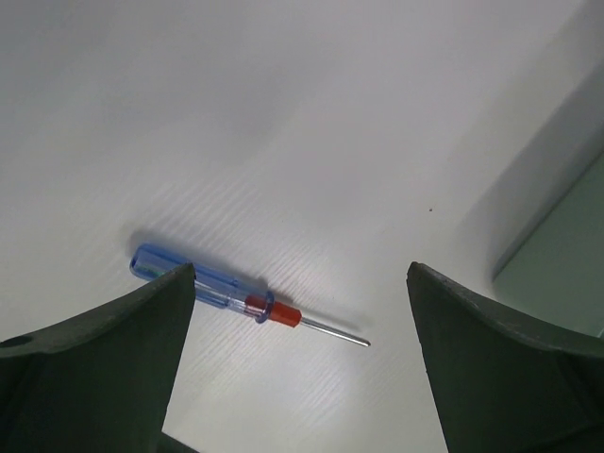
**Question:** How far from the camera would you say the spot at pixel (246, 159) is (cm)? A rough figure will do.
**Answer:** Close to 24 cm.

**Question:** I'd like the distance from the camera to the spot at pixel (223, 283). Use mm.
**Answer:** Estimated at 245 mm.

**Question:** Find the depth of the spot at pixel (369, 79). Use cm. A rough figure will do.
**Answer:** Approximately 25 cm.

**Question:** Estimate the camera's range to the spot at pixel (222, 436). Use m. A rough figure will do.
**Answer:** Estimated at 0.29 m.

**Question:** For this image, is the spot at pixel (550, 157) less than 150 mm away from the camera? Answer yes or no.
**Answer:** No

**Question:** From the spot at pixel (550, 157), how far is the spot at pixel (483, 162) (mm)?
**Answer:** That's roughly 69 mm.

